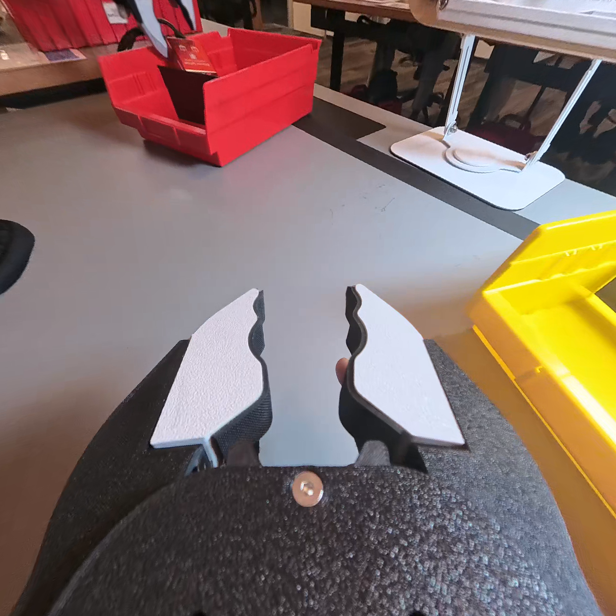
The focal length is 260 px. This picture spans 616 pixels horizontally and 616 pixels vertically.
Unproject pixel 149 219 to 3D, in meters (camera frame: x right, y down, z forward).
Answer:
(-0.198, -0.111, 0.322)

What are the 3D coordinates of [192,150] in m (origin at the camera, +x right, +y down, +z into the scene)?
(-0.173, -0.236, 0.388)

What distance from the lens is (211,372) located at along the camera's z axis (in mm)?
79

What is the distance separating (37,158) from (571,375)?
2.268 ft

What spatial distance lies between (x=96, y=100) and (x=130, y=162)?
31.6 cm

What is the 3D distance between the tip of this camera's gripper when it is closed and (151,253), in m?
0.231

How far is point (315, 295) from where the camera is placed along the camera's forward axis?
25.6cm

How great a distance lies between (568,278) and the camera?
20.9 cm

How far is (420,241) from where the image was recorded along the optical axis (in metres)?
0.304

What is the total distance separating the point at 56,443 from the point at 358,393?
22.6 centimetres

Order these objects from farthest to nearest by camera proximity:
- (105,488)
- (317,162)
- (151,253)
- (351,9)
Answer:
(351,9), (317,162), (151,253), (105,488)

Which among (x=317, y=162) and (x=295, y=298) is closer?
(x=295, y=298)

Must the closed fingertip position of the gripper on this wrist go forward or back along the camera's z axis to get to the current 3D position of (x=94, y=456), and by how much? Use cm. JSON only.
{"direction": "back", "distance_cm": 8.6}

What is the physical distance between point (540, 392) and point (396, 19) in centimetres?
204.7

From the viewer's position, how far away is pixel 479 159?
1.307ft

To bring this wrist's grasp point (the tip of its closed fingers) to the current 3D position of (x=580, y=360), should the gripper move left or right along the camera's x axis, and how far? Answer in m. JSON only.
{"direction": "right", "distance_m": 0.229}

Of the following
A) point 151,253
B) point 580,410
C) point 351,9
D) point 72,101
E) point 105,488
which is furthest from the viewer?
point 351,9

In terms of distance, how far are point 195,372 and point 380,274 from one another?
0.754 feet

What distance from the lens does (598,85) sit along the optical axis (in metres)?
1.033

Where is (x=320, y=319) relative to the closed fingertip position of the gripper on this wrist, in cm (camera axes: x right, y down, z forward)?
(1.2, 1.9, 9.5)

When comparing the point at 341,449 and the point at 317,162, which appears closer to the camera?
the point at 341,449

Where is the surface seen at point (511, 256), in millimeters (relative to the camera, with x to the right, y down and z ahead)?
(136, -34, 173)

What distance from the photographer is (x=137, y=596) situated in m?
0.038

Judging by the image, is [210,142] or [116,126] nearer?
[210,142]

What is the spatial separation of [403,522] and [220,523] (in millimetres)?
32

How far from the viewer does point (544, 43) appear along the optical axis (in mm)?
265

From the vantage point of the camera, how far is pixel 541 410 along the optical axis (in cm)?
16.8
